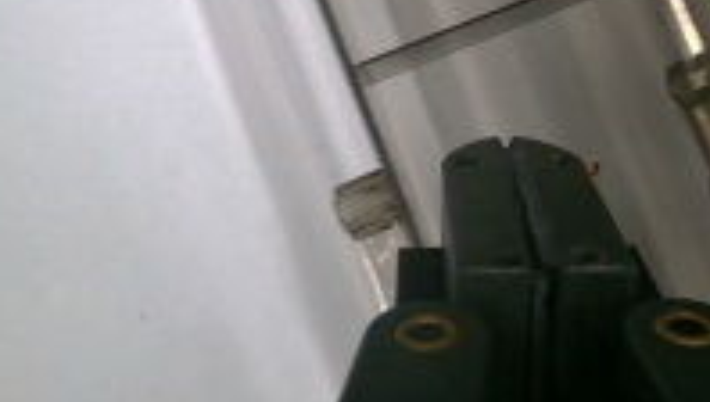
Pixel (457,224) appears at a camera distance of 8.5 cm.
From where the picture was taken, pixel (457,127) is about 18.4 cm away.
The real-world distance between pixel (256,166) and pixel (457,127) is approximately 4.8 cm.
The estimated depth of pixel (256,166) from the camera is 18.8 cm.
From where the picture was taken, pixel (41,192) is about 19.2 cm away.
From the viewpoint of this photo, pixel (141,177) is 19.0 cm away.
